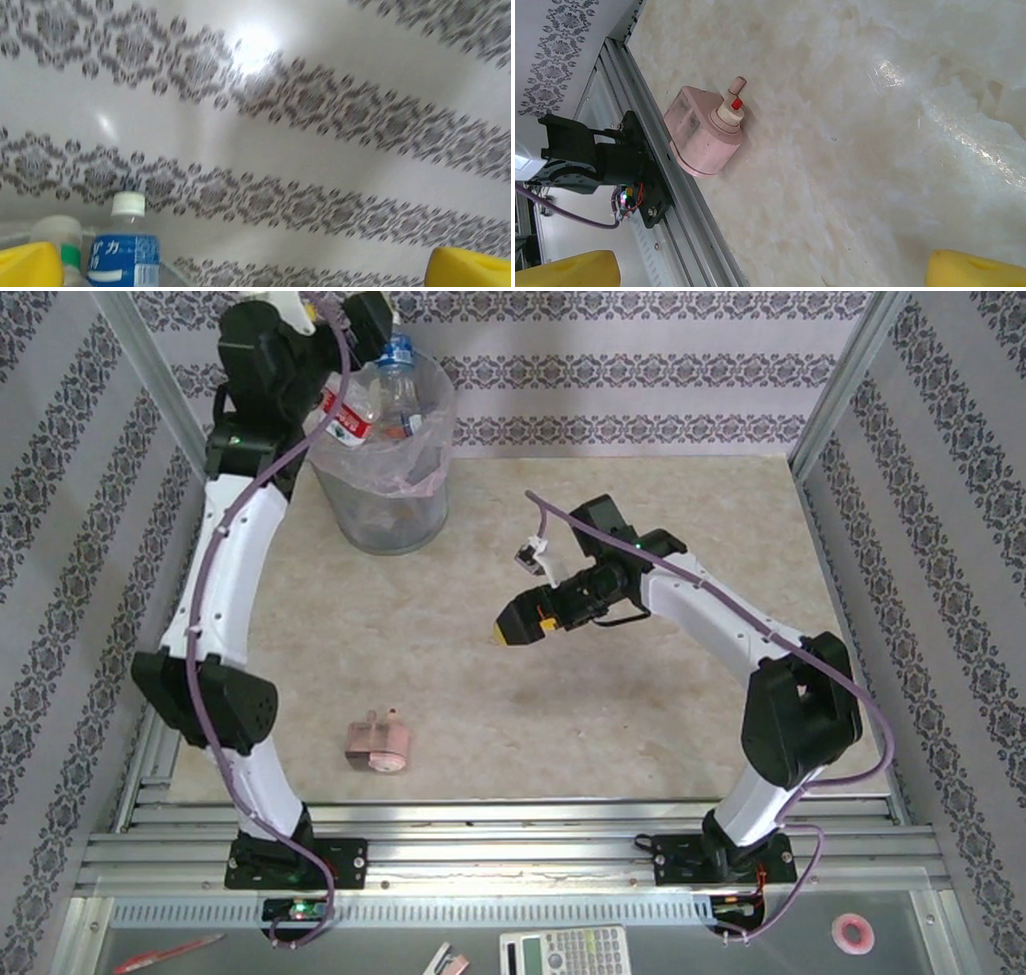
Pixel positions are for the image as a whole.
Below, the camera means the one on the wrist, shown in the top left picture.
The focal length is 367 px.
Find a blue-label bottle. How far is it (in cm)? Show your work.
Pixel: (125, 262)
Edges: (87, 269), (158, 273)
Size in the image = √((158 - 87)² + (273 - 269)²) = 71 px
Real size ≈ 6.0 cm
Distance = focal length × real size / size in the image = 367 × 6.0 / 71 = 31.0 cm
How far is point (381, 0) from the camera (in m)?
0.339
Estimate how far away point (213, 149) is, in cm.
37.4
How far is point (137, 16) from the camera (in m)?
0.294
